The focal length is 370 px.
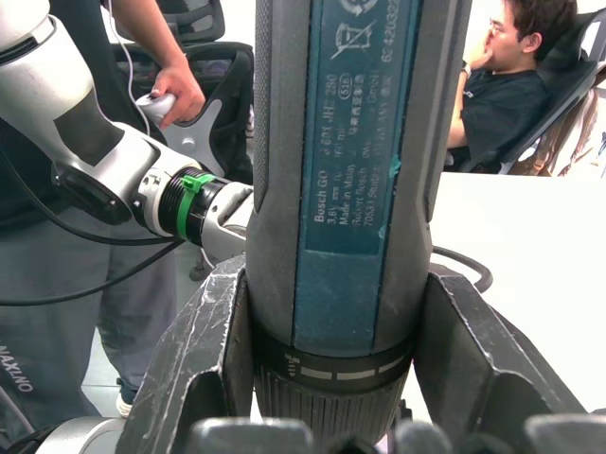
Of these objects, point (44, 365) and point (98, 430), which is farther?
point (44, 365)

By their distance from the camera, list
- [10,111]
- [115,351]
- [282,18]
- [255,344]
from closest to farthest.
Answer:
[282,18], [255,344], [10,111], [115,351]

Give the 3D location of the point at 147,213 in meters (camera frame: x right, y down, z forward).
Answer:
(-0.116, -0.009, 0.274)

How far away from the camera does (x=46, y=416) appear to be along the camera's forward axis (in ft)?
1.908

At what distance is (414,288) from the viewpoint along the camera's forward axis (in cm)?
7.0

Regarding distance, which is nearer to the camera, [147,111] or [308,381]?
[308,381]

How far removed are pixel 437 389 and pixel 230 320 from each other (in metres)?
0.042

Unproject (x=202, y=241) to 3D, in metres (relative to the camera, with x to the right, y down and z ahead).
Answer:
(-0.071, 0.011, 0.261)

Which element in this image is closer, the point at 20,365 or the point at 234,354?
the point at 234,354

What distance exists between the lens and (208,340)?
60mm

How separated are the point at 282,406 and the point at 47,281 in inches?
21.99

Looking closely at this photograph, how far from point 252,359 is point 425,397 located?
3.7cm

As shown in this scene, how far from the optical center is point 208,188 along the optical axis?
0.264m

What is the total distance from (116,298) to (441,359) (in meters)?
0.787

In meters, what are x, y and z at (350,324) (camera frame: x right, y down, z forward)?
(0.009, 0.018, 0.068)

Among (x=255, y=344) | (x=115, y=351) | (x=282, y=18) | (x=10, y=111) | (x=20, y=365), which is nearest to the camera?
(x=282, y=18)

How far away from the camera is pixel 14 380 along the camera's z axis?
51.6cm

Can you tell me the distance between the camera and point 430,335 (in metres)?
0.074

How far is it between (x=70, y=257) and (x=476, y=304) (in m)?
0.593

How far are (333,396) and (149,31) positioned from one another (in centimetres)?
69.9

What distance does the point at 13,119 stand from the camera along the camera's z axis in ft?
0.759

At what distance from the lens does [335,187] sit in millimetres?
60

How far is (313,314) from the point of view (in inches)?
2.66
